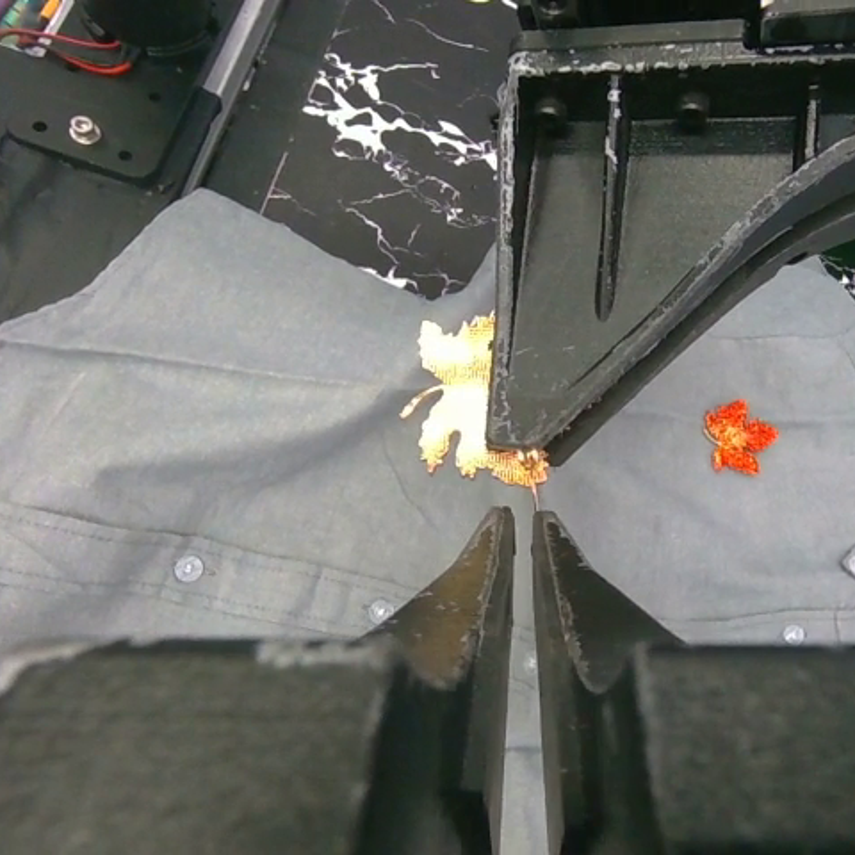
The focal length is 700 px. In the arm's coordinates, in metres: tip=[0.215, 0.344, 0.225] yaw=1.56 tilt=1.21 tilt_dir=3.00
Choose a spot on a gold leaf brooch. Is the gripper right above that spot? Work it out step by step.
Gold leaf brooch: at (455, 415)
Spot straight below the gripper: (385, 603)
Gap right in the image ≈ -0.014 m, ignoring height (the point only appears right of the landing spot because of the viewpoint)
Gap up in the image ≈ 0.025 m
Image right, in the arm's axes = (cos(yaw), sin(yaw)) = (cos(1.56), sin(1.56)) = (0.011, 1.000)
Image up, in the arm's axes = (-sin(yaw), cos(yaw)) = (-1.000, 0.011)
Move = gap right × image right + gap up × image up = -0.014 × (0.011, 1.000) + 0.025 × (-1.000, 0.011) = (-0.025, -0.014) m
Target = tip + move = (0.215, 0.344) + (-0.025, -0.014) = (0.190, 0.330) m
Distance to move = √((-0.025)² + (-0.014)²) = 0.029 m
Lined up (within 0.02 m)? 0.029 ≥ 0.02, so no
